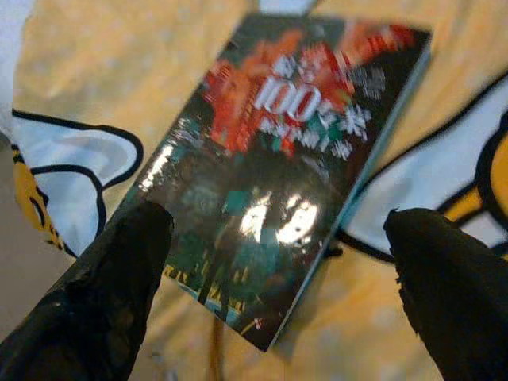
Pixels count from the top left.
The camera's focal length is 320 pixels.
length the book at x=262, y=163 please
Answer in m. 0.187 meters
